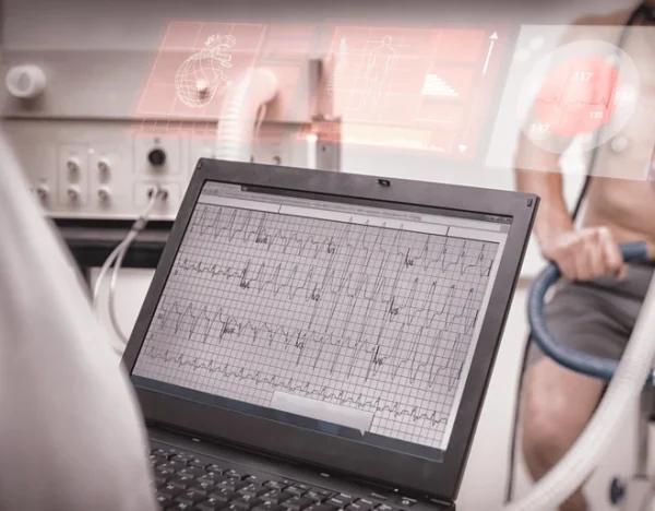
Let me know whether the black laptop lid exceeds 20 cm in width. Write 1 for yes and 0 for no.
1
Give me the range from the camera to the black laptop lid.
roughly 113.5 cm
